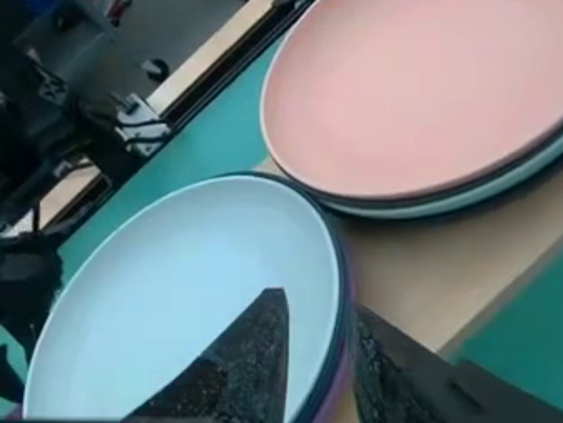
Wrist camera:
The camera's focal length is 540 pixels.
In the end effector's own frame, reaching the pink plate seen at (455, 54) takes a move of 10 cm to the right, 3 cm up and 20 cm forward.
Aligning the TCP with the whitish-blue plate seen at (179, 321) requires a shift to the left.
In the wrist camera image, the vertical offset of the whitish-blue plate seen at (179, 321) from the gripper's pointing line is 11 cm down.
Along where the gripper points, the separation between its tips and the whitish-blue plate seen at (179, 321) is 17 cm.
